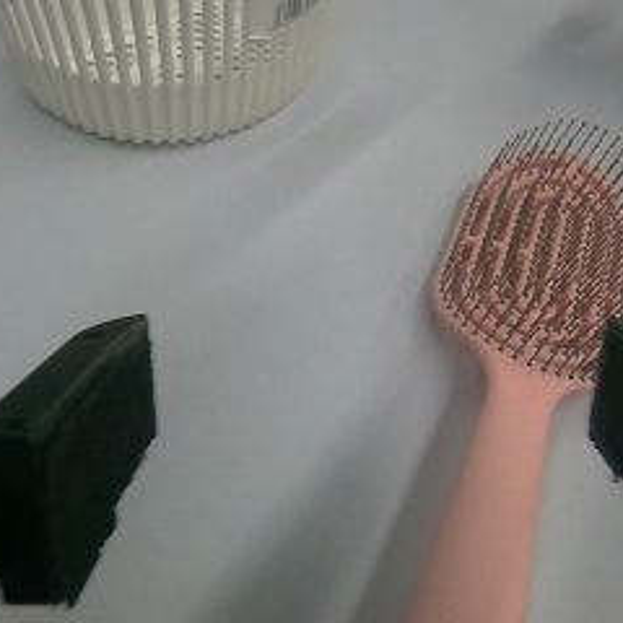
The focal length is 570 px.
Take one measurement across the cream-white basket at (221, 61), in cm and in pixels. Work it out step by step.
Actual span ≈ 12.5 cm
Opposite edges: (19, 71), (312, 71)
Apparent span = 312 − 19 = 293 px
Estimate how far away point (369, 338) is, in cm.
20.3
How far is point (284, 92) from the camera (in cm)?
25.6
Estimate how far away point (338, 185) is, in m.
0.247
